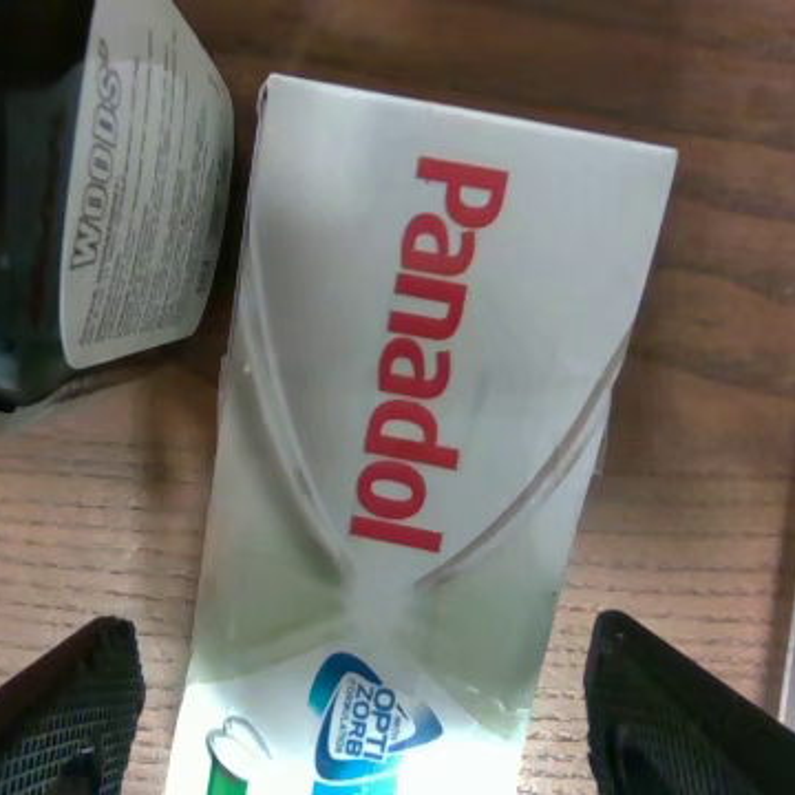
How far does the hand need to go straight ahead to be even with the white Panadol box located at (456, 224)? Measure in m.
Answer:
Around 0.015 m.
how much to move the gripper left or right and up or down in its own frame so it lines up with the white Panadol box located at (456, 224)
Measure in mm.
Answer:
Right 14 mm and up 53 mm.
